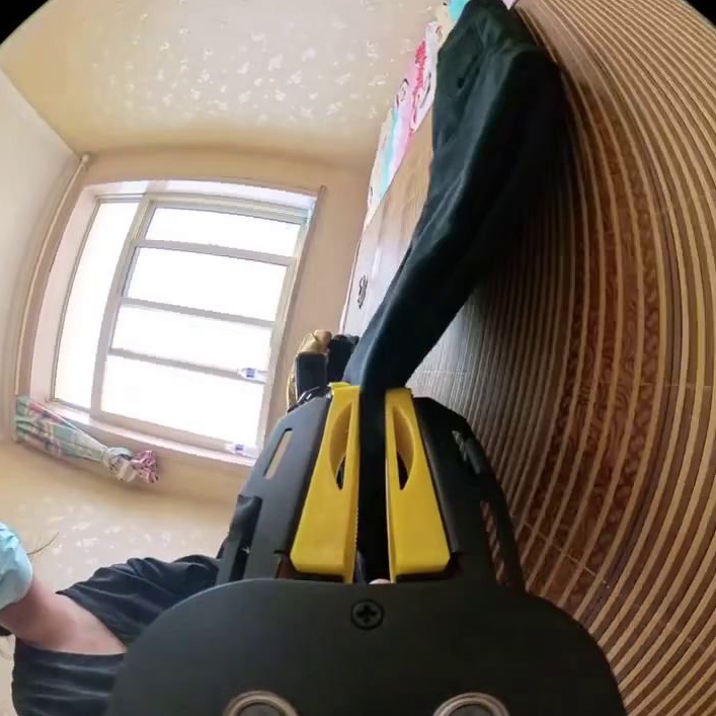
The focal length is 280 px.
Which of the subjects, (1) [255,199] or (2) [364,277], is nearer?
(2) [364,277]

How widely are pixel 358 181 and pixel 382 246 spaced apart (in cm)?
140.8

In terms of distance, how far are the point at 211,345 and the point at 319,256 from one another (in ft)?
3.080

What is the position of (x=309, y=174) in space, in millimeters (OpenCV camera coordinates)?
(-337, -1267, 1753)

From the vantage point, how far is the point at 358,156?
1.655 meters

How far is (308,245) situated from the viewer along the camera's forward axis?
1749 mm

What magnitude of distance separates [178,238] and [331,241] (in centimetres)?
118.9

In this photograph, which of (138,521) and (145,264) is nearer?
(138,521)

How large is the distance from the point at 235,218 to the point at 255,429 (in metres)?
1.546

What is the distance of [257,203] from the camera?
1873 millimetres

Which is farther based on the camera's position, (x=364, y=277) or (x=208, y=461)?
(x=208, y=461)

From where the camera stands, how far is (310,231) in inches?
68.95

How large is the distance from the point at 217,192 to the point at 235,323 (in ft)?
3.315

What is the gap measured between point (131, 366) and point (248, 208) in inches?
56.32

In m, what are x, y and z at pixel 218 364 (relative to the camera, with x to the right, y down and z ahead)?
(-0.956, 0.021, 1.823)

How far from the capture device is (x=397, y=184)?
27.26 inches

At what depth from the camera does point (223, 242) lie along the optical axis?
188.7 cm

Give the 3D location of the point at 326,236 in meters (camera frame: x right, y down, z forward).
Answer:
(-0.204, -0.786, 1.763)

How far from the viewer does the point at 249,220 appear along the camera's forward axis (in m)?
1.925

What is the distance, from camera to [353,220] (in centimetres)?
178.3

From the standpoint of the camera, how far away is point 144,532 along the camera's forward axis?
1135mm
